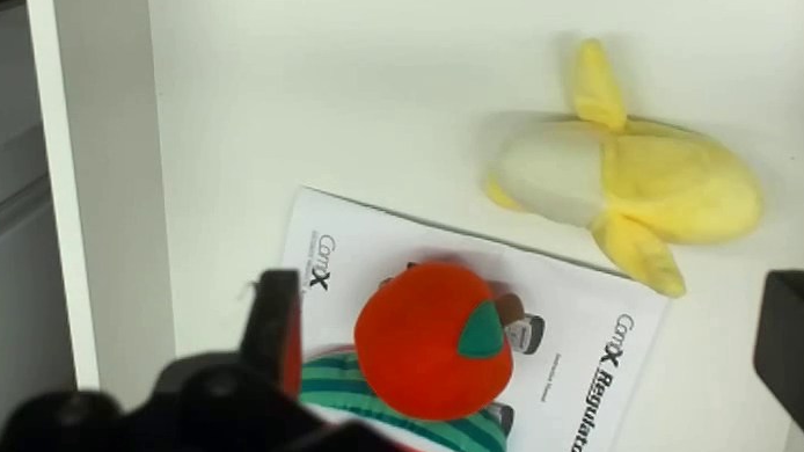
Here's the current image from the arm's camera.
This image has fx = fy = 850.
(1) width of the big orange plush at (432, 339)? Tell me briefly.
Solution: Around 0.08 m across.
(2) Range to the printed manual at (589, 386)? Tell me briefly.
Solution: Approximately 0.50 m.
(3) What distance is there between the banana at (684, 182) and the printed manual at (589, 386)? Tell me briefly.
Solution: approx 0.16 m
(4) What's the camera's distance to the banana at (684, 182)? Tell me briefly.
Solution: 0.38 m, roughly.
